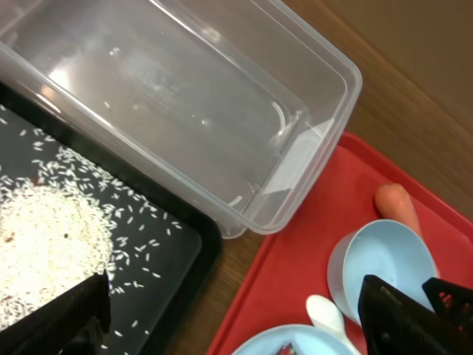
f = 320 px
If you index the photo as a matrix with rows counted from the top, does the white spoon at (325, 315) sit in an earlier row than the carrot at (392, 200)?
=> no
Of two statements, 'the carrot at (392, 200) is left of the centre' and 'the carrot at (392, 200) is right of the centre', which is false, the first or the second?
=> the first
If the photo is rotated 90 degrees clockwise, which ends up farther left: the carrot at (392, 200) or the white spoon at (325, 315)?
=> the white spoon
